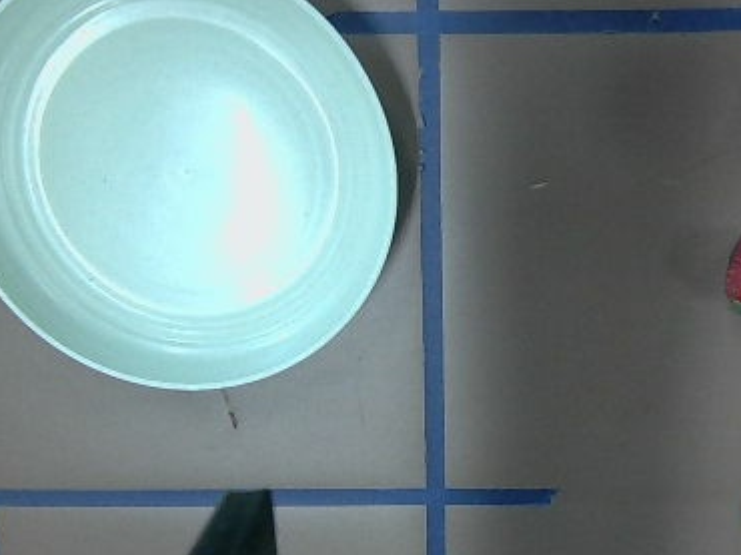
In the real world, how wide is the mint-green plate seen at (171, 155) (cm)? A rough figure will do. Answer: ~20 centimetres
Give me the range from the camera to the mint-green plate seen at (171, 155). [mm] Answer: ~425 millimetres
